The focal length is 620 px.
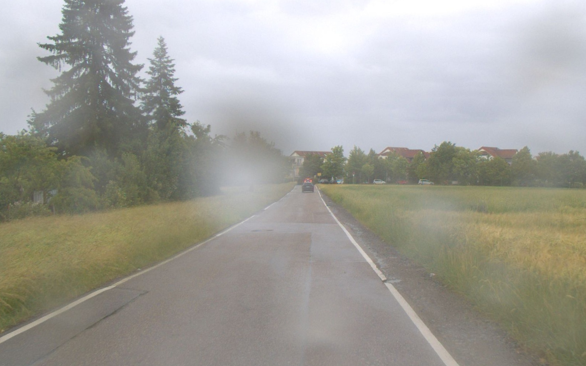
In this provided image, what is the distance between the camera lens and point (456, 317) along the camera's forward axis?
7.09 meters

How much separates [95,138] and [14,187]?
67.2ft

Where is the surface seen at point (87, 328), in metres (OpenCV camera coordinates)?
(-2.22, 1.50, 6.82)

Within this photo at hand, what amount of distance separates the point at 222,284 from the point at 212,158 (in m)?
60.8

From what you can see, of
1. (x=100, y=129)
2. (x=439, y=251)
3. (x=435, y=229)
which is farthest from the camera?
(x=100, y=129)

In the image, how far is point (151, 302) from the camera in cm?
848

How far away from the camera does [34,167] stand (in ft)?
106

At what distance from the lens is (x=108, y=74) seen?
176ft

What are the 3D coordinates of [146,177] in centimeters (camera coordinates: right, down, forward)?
(-1130, -40, 4847)

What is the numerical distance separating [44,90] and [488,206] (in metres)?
39.4

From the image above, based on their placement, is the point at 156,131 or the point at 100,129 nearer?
the point at 100,129

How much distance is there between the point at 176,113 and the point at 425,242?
161ft

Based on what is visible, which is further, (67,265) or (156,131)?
(156,131)

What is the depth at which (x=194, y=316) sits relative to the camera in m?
7.37

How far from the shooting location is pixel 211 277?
10626 millimetres

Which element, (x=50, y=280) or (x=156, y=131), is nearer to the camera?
(x=50, y=280)

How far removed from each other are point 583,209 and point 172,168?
123 feet

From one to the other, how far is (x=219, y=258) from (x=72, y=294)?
4802 mm

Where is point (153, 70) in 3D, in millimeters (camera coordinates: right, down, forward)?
(-13068, -10021, 58875)

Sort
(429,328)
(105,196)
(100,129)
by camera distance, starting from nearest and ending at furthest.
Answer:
(429,328), (105,196), (100,129)

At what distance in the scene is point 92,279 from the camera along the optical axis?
417 inches

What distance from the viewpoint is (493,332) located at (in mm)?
6435

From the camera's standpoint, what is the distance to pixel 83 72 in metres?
56.4
